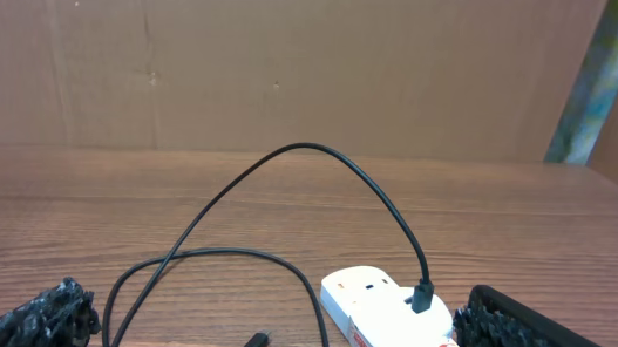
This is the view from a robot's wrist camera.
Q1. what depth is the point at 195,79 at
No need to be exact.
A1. approximately 23 in

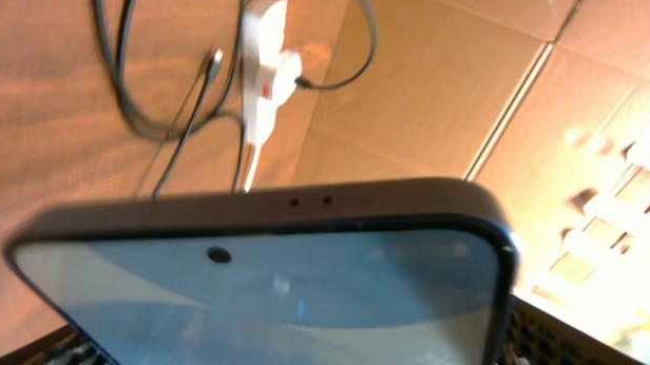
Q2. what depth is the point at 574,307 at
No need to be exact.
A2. approximately 38 in

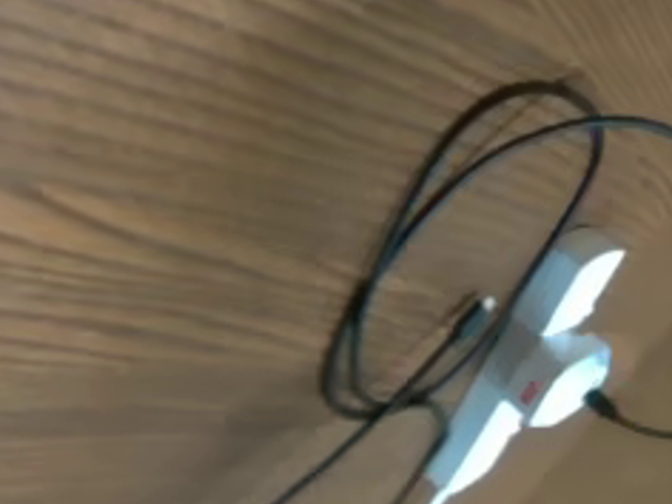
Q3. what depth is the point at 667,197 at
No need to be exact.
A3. approximately 24 in

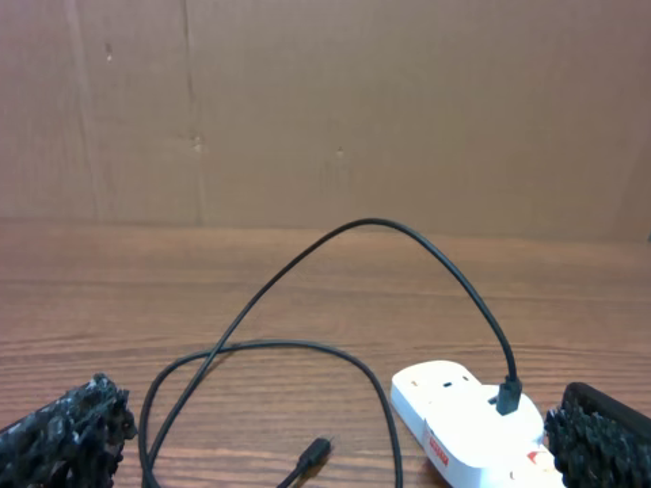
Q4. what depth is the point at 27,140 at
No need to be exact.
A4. approximately 24 in

